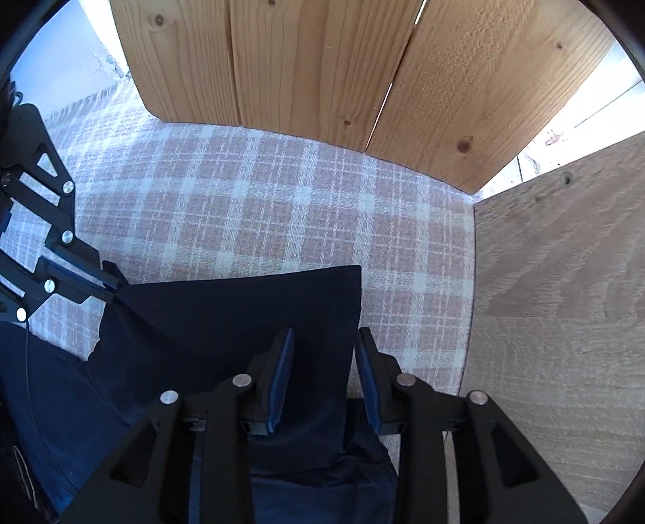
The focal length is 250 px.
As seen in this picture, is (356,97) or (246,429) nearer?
(246,429)

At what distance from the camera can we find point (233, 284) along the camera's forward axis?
5.29 inches

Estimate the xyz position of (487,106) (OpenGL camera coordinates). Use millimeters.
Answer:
(91, 90, -93)

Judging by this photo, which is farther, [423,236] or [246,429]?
[423,236]

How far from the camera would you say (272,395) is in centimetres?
7.2

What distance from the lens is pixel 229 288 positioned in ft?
0.439

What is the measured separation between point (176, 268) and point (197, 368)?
6.5 centimetres

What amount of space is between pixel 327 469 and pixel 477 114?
237 millimetres

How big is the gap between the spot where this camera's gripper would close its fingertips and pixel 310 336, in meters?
0.009

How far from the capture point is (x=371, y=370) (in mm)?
86

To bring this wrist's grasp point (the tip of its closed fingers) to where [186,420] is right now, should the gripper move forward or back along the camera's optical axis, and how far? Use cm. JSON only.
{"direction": "back", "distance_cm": 6.9}

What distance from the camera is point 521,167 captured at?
0.595 ft

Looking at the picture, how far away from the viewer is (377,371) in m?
0.084

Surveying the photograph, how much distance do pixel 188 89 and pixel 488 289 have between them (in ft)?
0.828

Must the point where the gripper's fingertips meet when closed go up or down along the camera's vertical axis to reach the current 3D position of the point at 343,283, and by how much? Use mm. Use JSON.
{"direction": "up", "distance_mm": 28}

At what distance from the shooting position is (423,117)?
4.65 inches

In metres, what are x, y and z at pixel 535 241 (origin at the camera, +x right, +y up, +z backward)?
(0.127, 0.016, -0.107)

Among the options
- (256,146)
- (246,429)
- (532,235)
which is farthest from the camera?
(256,146)

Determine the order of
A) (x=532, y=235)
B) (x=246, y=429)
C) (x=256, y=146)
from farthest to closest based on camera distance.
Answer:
(x=256, y=146) → (x=532, y=235) → (x=246, y=429)

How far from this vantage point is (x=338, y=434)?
0.406 ft

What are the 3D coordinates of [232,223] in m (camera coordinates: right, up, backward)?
(-0.058, 0.028, -0.149)

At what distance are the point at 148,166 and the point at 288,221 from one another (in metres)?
0.128

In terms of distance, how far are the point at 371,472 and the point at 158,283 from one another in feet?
0.595

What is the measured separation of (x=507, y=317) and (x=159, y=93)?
0.953 ft

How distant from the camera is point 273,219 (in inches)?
5.97

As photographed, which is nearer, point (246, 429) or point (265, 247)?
point (246, 429)

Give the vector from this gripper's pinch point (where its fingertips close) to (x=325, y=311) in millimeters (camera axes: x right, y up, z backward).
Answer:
(0, 13, -7)
